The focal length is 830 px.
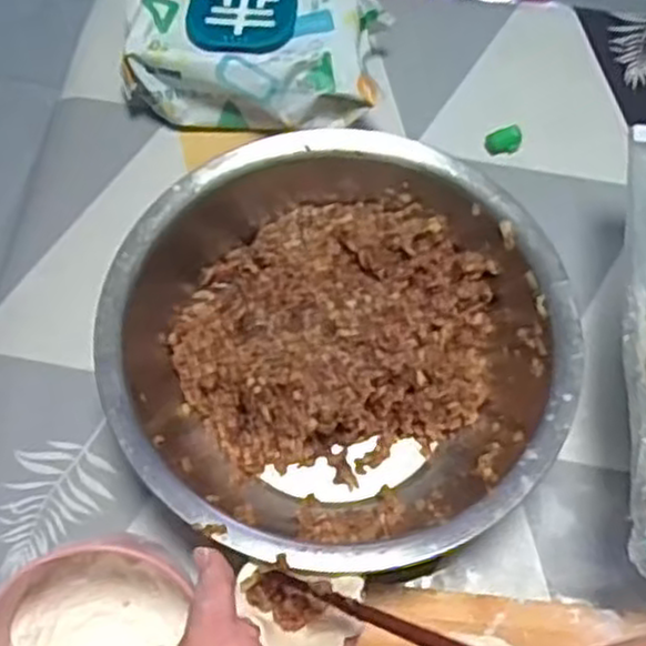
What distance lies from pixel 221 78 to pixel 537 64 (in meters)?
0.27

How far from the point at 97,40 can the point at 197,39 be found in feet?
0.43

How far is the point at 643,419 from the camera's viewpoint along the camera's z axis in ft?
1.48

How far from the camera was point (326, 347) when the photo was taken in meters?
0.52

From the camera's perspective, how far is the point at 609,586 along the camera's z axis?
518 mm

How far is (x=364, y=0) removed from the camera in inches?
25.16

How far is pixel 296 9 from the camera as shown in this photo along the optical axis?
2.027 feet

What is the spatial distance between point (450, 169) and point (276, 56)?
16.7 centimetres

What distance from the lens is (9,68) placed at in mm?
1638

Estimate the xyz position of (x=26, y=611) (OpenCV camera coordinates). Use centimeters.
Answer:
(-16.5, 16.0, 44.8)

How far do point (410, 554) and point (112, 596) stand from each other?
0.592ft

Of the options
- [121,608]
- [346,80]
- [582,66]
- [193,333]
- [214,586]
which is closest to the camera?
[214,586]

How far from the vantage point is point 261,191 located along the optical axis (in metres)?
0.58

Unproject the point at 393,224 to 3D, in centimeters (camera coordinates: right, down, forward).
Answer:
(4.7, -6.5, 55.2)

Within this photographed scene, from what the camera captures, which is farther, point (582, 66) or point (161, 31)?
point (582, 66)

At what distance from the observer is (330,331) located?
0.52 metres

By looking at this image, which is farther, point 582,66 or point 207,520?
point 582,66

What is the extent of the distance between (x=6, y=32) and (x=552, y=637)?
1603mm

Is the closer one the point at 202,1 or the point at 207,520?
the point at 207,520

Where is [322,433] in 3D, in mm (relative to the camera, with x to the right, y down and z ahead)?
(0, 70, 520)

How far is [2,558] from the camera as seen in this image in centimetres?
50.5

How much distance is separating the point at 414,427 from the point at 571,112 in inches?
12.23

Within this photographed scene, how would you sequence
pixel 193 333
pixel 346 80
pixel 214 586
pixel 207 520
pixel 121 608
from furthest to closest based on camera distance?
pixel 346 80 → pixel 193 333 → pixel 121 608 → pixel 207 520 → pixel 214 586
